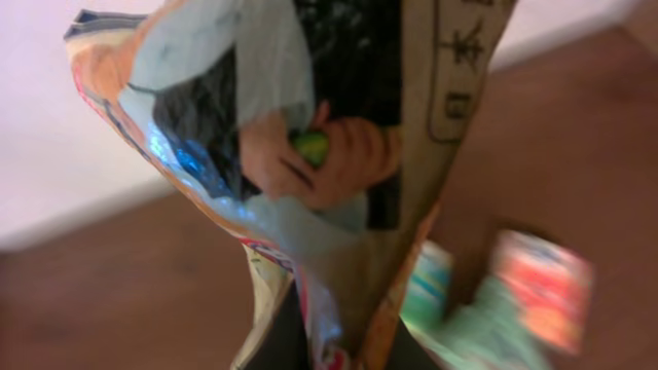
In the depth comparison of the point at (97, 200) and the point at (89, 344), the closer one is the point at (89, 344).
Seen from the camera, the point at (87, 258) lies further off than the point at (526, 280) by about 6.7 centimetres.
The point at (517, 179) lies at roughly 33.1 centimetres from the camera.
In camera coordinates, the point at (150, 247) has a depth of 33.4 centimetres.
The estimated depth of the point at (558, 336) from the camera is 26.0 centimetres.
